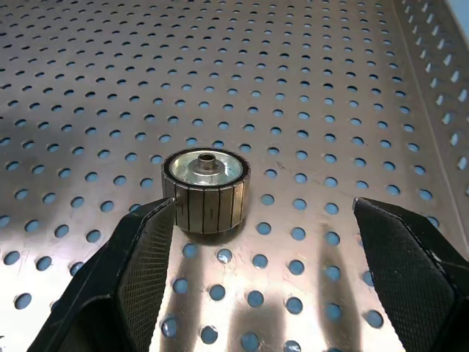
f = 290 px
The real width of the metal roller at pixel (207, 179) is roughly 35 millimeters.
Judging by eye, the metal roller at pixel (207, 179) is 122 millimeters from the camera.
